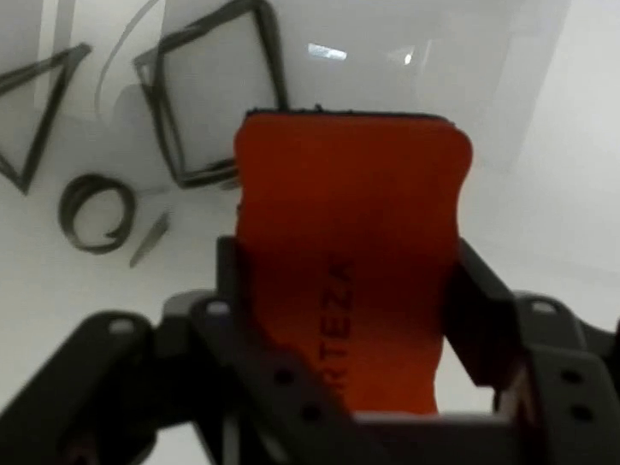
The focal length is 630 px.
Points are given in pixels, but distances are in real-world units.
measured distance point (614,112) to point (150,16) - 18.6 centimetres
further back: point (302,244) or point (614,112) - point (614,112)
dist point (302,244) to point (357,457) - 8.1 centimetres
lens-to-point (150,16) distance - 23.7 centimetres
